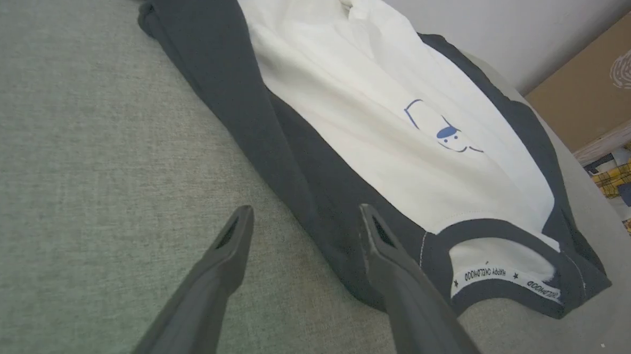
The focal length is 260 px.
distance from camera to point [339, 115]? 8.1 inches.
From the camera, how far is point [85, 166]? 4.7 inches.
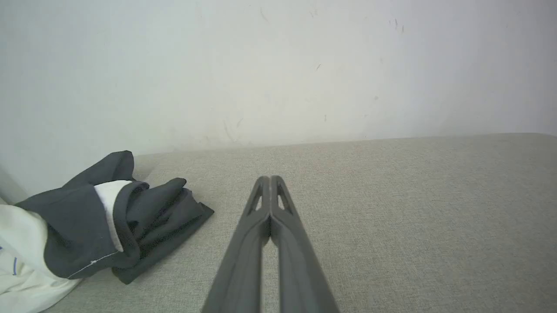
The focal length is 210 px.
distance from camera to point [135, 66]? 18.9 inches.
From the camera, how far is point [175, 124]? 22.6 inches.
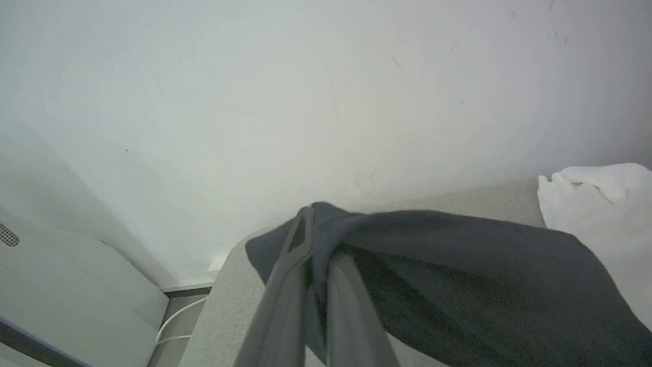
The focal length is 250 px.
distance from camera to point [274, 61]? 18.6 inches.
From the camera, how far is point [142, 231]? 30.5 inches.
